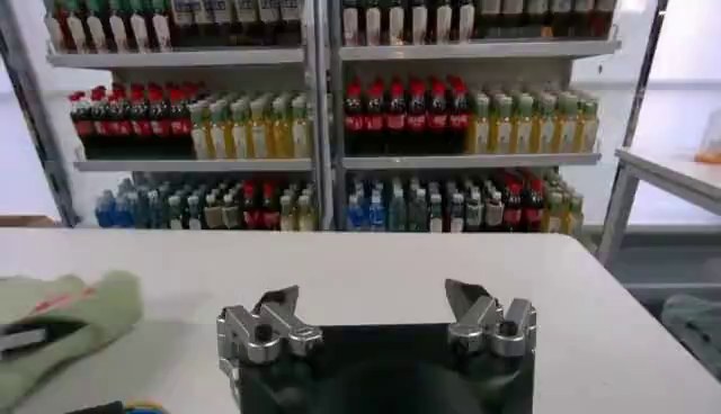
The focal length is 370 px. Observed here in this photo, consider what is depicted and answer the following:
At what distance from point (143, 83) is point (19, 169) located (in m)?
1.197

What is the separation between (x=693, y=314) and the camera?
107.5 cm

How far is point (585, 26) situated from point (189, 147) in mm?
1413

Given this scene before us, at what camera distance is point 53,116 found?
6.440ft

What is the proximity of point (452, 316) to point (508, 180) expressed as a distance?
1.098 m

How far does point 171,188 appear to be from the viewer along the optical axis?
1500 mm

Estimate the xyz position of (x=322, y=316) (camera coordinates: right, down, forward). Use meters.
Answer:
(-0.049, 0.118, 0.432)

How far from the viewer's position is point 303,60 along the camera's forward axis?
1213 mm

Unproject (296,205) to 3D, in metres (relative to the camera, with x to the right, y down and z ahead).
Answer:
(-0.260, -0.034, 1.426)

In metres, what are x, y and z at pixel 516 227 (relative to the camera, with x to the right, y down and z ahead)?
(0.563, 0.050, 1.384)

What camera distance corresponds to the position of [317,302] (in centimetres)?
45.7

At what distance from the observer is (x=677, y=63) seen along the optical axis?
5.698 feet

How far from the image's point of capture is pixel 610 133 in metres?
1.757

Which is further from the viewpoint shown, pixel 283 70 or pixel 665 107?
pixel 665 107

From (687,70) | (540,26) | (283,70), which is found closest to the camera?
(540,26)

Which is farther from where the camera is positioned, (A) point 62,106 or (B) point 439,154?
(A) point 62,106

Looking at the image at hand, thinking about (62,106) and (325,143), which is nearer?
(325,143)

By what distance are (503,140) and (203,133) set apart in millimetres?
1050

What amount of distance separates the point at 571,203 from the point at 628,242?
111.4 centimetres

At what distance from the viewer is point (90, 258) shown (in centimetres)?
56.7

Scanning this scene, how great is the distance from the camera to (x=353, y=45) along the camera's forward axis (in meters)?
1.225

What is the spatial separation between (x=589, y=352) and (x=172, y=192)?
1.514 m

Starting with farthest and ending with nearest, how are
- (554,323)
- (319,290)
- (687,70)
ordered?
(687,70) > (319,290) > (554,323)
